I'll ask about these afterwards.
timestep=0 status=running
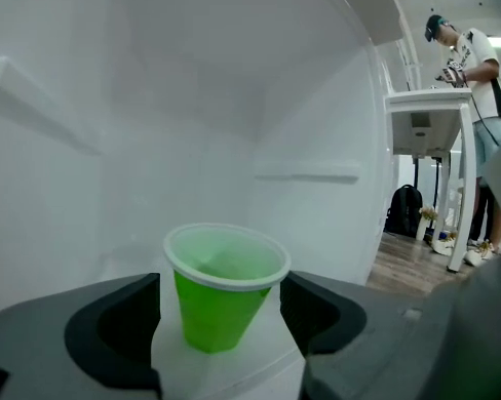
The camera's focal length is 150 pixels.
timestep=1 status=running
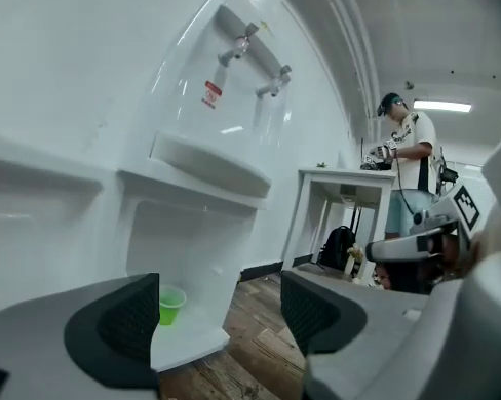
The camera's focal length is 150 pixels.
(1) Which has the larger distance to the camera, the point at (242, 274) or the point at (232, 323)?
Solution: Of the point at (242, 274) and the point at (232, 323), the more remote from the camera is the point at (242, 274).
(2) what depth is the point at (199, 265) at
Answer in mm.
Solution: The range from the camera to the point at (199, 265) is 400 millimeters.
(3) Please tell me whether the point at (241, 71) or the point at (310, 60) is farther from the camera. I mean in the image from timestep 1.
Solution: In terms of distance to the camera, between the point at (241, 71) and the point at (310, 60) the larger belongs to the point at (310, 60).
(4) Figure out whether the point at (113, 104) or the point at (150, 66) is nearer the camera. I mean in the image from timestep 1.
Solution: For the point at (150, 66) versus the point at (113, 104), closer to the camera is the point at (113, 104).
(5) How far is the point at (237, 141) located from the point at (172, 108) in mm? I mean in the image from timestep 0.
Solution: The point at (237, 141) and the point at (172, 108) sit about 95 millimeters from each other.
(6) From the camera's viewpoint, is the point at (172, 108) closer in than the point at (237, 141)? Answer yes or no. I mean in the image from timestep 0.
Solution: yes
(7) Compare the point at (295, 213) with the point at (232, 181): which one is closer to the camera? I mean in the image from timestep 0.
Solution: Of the two, the point at (295, 213) and the point at (232, 181), the one nearest the camera is the point at (295, 213).
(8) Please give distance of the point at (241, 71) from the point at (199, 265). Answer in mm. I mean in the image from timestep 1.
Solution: Between the point at (241, 71) and the point at (199, 265), the distance is 487 millimeters.
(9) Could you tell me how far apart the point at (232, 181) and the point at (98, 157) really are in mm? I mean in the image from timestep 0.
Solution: Measured in 3D, the distance from the point at (232, 181) to the point at (98, 157) is 163 millimeters.
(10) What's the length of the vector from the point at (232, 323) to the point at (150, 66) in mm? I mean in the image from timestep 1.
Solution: Going straight from the point at (232, 323) to the point at (150, 66) covers 869 millimeters.
